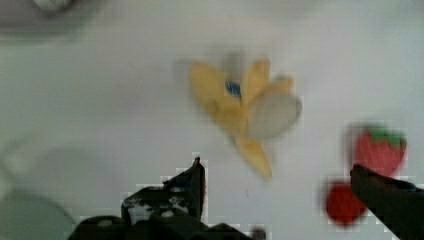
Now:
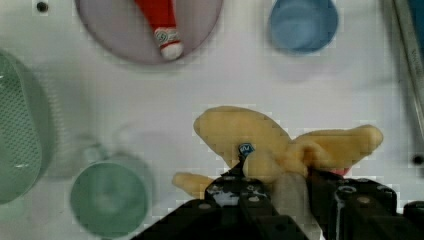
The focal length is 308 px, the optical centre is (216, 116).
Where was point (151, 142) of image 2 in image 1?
hidden
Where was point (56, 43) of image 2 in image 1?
out of view
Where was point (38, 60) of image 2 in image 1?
out of view
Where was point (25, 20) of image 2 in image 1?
out of view
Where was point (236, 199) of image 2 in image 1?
on the gripper
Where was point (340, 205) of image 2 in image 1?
on the gripper
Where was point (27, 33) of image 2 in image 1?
out of view
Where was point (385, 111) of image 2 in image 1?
out of view
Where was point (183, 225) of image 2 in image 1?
on the gripper
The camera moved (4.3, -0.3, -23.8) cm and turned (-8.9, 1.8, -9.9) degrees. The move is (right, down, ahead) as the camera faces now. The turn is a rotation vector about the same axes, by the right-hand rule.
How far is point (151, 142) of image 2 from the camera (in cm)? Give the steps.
Same point in image 1: hidden, so can't triangulate
Estimated depth ≈ 55.0 cm
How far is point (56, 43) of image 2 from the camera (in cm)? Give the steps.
Same point in image 1: out of view, so can't triangulate
Estimated depth ≈ 54.4 cm
